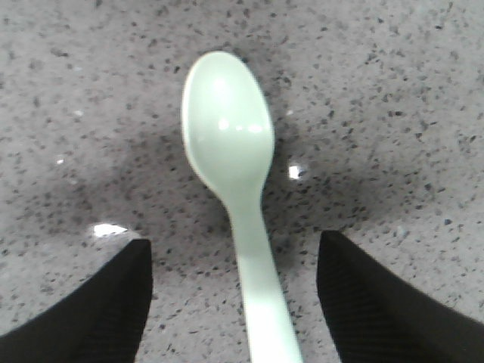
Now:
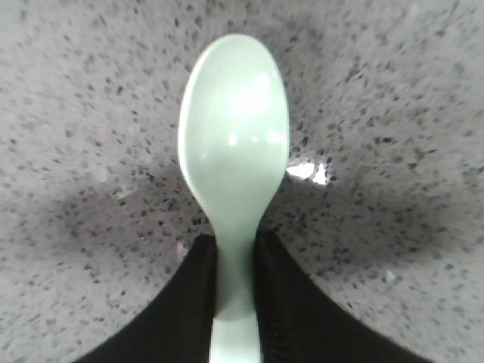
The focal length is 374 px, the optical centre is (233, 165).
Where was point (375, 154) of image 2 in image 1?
[388, 125]
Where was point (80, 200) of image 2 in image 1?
[137, 165]
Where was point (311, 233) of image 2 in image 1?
[335, 194]
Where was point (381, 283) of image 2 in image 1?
[393, 238]
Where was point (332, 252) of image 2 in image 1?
[352, 210]
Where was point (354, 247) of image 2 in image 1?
[370, 206]
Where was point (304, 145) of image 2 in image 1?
[330, 118]
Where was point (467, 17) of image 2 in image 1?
[460, 14]
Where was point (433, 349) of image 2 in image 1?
[436, 294]
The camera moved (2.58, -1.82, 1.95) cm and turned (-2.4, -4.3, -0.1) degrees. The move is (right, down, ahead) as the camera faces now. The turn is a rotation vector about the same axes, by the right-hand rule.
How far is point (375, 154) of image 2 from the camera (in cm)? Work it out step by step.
In image 1: (388, 125)
Lens distortion: small
Without the rotation = (388, 125) rotated by (2.4, 4.3, 0.1) degrees = (423, 108)
Parallax in x = 423 - 375 = 48 px
Pixels from centre = 423 - 233 = 190 px
Depth = (focal length · move right - pixels from centre · move ahead) / parallax = (374 · 2.58 - 190 · 1.95) / 48 = (964.92 - 370.5) / 48 = 594.42 / 48 = 12.4 cm
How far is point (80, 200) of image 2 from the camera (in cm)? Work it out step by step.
In image 1: (137, 165)
Lens distortion: small
Without the rotation = (137, 165) rotated by (2.4, 4.3, 0.1) degrees = (166, 149)
Parallax in x = 166 - 80 = 86 px
Pixels from centre = 166 - 233 = -67 px
Depth = (focal length · move right - pixels from centre · move ahead) / parallax = (374 · 2.58 - (-67) · 1.95) / 86 = (964.92 - (-130.65)) / 86 = 1095.57 / 86 = 12.7 cm
